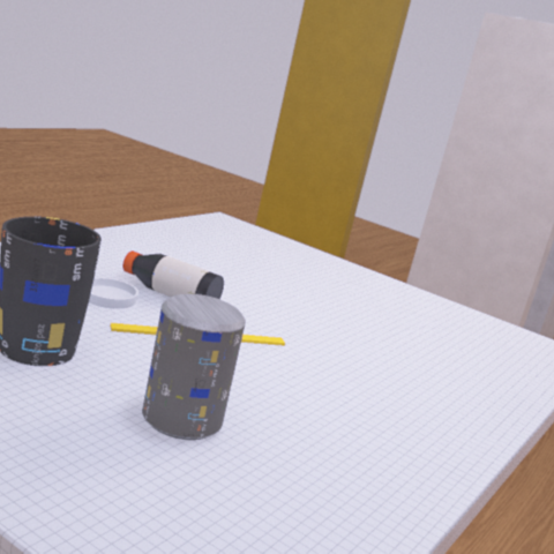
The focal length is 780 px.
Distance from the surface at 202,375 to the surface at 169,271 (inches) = 13.1
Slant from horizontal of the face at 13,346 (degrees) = 83
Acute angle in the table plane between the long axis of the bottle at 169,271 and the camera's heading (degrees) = 69
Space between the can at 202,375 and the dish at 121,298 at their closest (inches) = 8.3
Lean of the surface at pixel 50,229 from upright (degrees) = 1
